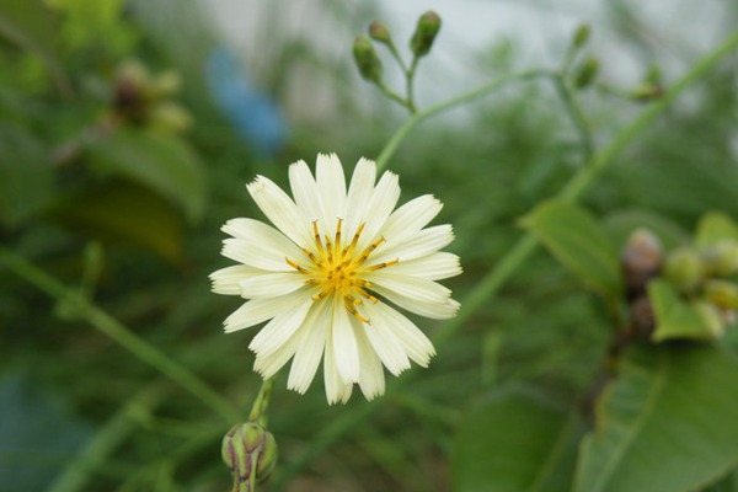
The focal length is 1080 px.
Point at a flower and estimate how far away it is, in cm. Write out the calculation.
Pixel: (338, 277)
Edges: (262, 176), (392, 373)
Span in the image = √((392 − 262)² + (373 − 176)²) = 236 px
Actual span ≈ 2.5 cm
Depth = focal length × actual span ÷ span in the image = 1080 × 2.5 ÷ 236 = 11.4 cm
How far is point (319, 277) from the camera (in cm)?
11.5
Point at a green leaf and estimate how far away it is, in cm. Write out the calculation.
Pixel: (126, 218)
Edges: (64, 203), (181, 234)
Span in the image = √((181 − 64)² + (234 − 203)²) = 121 px
Actual span ≈ 2.2 cm
Depth = focal length × actual span ÷ span in the image = 1080 × 2.2 ÷ 121 = 19.6 cm
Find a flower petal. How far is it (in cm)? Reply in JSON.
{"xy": [309, 348], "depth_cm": 11.1}
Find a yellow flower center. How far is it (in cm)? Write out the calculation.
Pixel: (341, 268)
Edges: (313, 223), (372, 301)
Span in the image = √((372 − 313)² + (301 − 223)²) = 98 px
Actual span ≈ 1.1 cm
Depth = focal length × actual span ÷ span in the image = 1080 × 1.1 ÷ 98 = 12.1 cm
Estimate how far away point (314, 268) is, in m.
0.12
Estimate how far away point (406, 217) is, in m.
0.11
